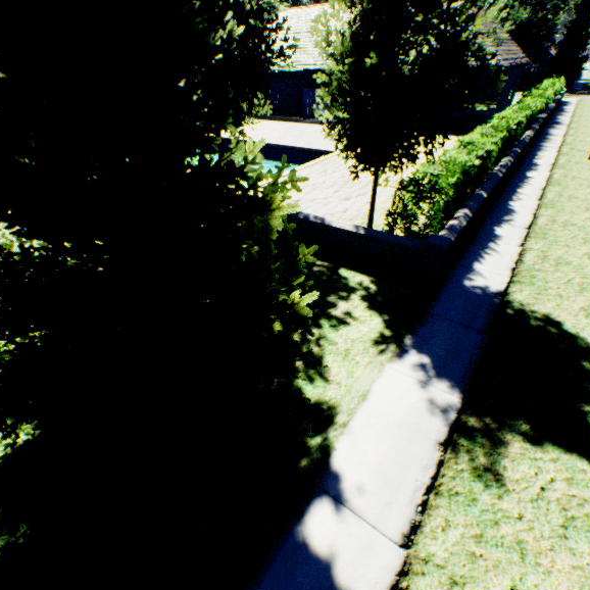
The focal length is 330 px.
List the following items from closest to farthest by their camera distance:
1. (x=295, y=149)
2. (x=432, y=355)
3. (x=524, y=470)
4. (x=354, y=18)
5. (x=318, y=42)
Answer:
1. (x=524, y=470)
2. (x=432, y=355)
3. (x=354, y=18)
4. (x=318, y=42)
5. (x=295, y=149)

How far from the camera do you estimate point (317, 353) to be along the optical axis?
5.71 meters

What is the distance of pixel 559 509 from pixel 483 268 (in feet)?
17.4

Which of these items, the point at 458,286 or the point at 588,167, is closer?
the point at 458,286

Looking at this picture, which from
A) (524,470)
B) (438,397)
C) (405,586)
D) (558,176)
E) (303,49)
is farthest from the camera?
(303,49)

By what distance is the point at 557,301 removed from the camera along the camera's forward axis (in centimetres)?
665

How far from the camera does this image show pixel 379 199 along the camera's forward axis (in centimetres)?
1193

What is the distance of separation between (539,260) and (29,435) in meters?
10.6

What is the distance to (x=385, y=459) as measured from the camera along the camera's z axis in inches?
160

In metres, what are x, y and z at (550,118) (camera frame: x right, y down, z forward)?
(18.85, -12.96, 24.79)

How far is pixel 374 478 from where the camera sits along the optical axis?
3.88 meters

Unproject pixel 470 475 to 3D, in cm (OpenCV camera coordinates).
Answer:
(209, 215, 389)

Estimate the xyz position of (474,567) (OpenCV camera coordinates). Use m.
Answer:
(1.75, 2.67, 3.17)

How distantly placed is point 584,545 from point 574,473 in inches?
32.3

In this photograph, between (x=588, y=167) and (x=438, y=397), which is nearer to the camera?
(x=438, y=397)

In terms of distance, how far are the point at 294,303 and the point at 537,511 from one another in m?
3.53

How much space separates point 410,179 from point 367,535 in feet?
24.4

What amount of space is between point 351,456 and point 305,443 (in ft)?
2.06

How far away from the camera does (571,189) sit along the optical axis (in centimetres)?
1208

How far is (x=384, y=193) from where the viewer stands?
12.5m

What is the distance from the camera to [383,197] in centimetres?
1210

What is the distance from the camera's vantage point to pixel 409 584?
10.1 ft

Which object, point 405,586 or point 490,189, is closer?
point 405,586
